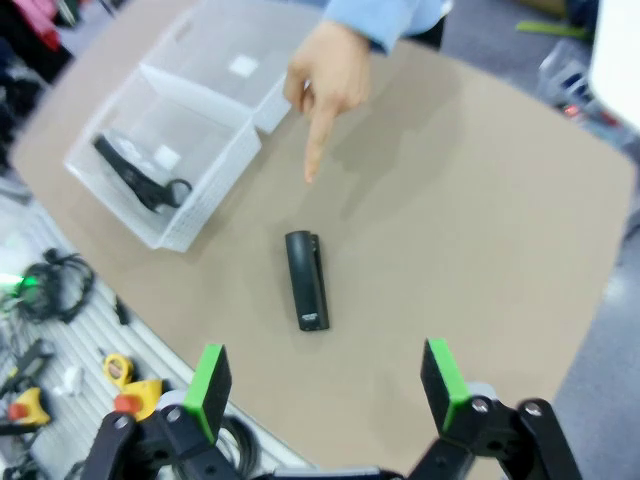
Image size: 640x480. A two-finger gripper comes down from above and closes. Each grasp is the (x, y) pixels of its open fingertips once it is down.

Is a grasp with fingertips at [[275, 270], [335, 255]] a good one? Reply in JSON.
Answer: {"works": true}

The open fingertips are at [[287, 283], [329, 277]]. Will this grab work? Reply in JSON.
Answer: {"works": true}

